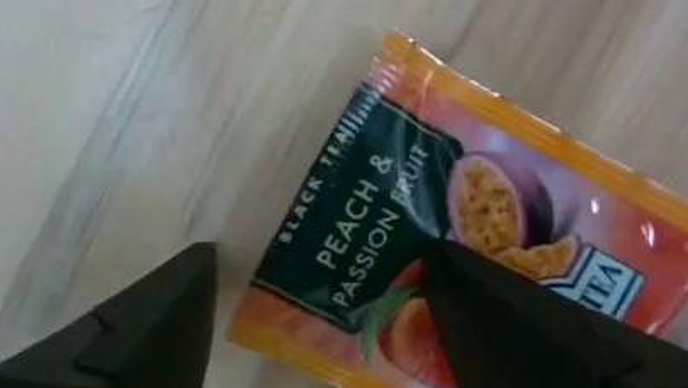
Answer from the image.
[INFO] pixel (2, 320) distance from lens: 9.8cm
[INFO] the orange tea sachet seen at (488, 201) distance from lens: 10.5cm
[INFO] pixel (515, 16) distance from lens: 10.3cm
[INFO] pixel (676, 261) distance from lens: 11.0cm
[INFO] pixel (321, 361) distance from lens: 10.5cm
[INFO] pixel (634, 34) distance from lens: 10.6cm
